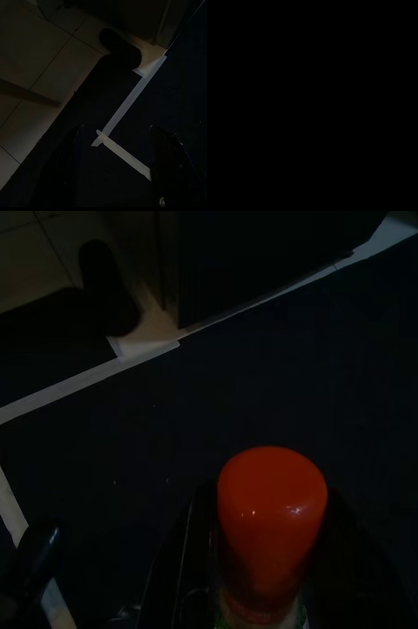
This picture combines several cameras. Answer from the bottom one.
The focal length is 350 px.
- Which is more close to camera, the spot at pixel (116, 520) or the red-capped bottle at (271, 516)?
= red-capped bottle at (271, 516)
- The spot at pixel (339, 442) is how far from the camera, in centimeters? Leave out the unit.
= 61.5
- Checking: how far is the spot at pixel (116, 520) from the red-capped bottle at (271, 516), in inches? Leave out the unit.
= 21.4
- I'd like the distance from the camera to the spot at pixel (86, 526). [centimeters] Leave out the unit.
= 56.6
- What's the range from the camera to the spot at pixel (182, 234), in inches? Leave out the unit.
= 15.2
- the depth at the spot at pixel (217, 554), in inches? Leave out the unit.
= 2.8
